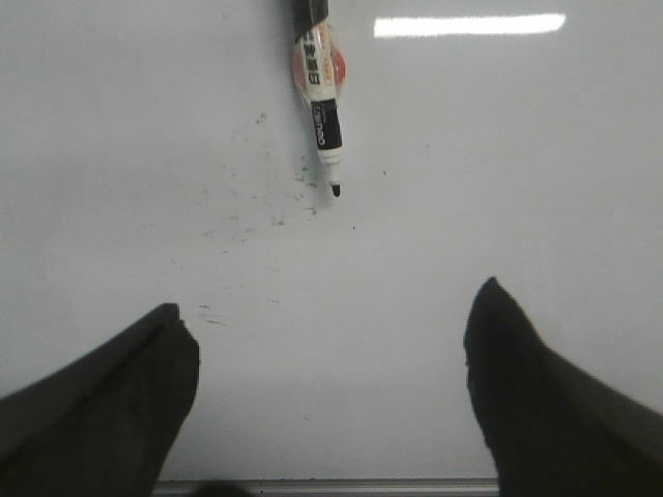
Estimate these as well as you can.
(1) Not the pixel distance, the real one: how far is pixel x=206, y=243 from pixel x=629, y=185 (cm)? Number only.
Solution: 27.0
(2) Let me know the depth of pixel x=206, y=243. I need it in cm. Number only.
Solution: 33.2
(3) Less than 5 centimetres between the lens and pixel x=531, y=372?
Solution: No.
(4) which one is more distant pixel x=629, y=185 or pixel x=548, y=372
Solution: pixel x=629, y=185
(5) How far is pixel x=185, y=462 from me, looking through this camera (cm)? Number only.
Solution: 39.5
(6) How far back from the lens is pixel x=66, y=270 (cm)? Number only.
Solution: 33.9
